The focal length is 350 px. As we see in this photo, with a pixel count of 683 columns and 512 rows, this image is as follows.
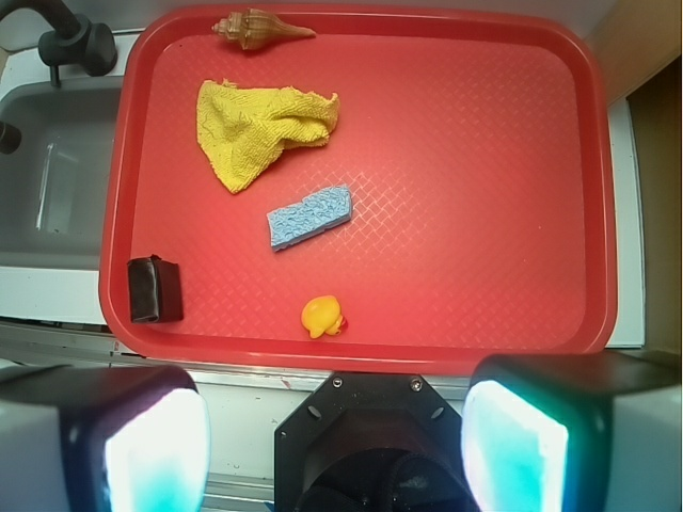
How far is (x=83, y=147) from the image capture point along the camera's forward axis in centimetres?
35.1

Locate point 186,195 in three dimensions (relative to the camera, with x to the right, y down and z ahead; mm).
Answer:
(-128, -61, 323)

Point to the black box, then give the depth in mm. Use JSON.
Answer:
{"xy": [156, 288], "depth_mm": 293}

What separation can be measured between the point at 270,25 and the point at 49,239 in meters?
0.308

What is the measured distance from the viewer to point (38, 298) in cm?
33.9

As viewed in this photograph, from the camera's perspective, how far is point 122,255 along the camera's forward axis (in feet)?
1.044

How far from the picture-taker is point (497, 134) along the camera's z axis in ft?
1.059

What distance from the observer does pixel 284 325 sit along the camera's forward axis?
31.1 cm

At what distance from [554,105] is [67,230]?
50.0 cm

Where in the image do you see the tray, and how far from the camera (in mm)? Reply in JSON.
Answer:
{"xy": [479, 214], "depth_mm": 316}

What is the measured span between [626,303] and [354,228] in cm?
26.8

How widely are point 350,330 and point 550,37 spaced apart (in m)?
0.345

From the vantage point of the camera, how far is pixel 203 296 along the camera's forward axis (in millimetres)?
313

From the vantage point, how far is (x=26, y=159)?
0.352m

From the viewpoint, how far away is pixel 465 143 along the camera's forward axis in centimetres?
32.2

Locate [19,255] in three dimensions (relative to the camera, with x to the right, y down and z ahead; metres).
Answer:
(-0.320, -0.006, 0.345)
